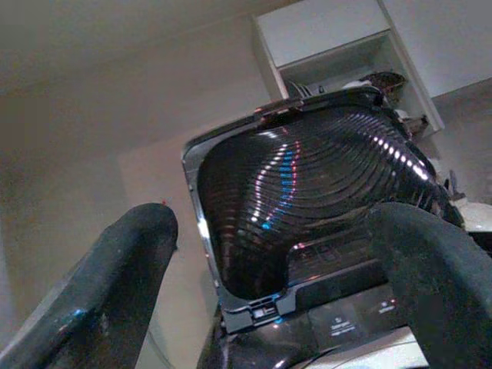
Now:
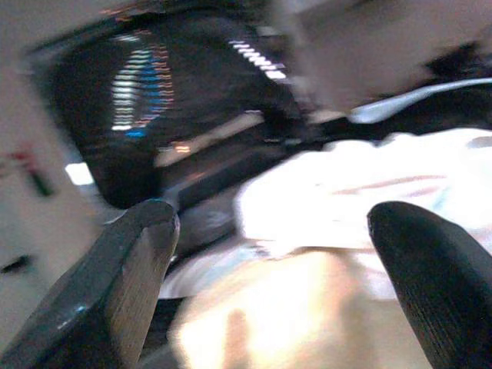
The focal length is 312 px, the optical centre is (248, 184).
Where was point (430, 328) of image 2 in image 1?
on the gripper
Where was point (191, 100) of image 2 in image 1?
[323, 196]
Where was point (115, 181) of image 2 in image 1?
[240, 272]
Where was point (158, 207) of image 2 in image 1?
on the gripper
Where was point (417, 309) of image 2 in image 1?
on the gripper
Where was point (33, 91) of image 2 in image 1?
[183, 177]
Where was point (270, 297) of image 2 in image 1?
out of view
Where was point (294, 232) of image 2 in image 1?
out of view
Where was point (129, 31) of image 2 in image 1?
[269, 127]
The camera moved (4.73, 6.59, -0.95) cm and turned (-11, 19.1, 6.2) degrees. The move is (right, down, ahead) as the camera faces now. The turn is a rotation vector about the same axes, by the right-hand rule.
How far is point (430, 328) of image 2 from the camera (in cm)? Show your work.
Same point in image 1: it moves with the camera, so can't triangulate
Depth ≈ 7.3 cm
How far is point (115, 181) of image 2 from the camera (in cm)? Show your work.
Same point in image 1: (240, 272)
Lens distortion: small
With the camera's turn undone = (240, 272) rotated by (11, -19.1, -6.2) degrees = (140, 219)
Shift in y = 219 − 181 = 38 px
Pixels from centre = 219 − 184 = 35 px
Depth = (focal length × move down − pixels from centre × move ahead) / shift = (312 × 6.59 − 35 × (-0.95)) / 38 = (2056.08 − (-33.25)) / 38 = 2089.33 / 38 = 55.0 cm
